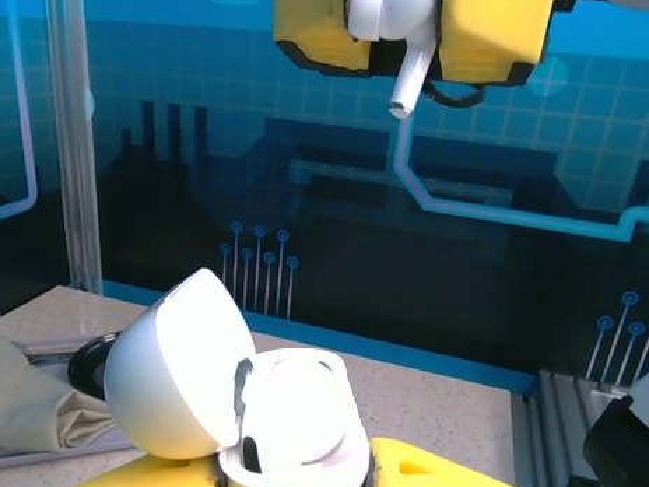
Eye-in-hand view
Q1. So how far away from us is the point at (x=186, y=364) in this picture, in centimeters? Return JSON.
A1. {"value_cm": 6.9}

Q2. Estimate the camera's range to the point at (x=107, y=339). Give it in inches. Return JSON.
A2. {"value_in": 26.4}

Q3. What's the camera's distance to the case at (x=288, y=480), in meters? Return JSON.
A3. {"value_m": 0.066}

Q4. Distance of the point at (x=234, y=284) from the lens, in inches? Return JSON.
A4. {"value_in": 33.5}

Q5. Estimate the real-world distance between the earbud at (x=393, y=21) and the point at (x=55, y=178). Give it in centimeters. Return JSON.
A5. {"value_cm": 82.3}

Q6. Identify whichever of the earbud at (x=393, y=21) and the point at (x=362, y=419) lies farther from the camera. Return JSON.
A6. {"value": "point at (x=362, y=419)"}

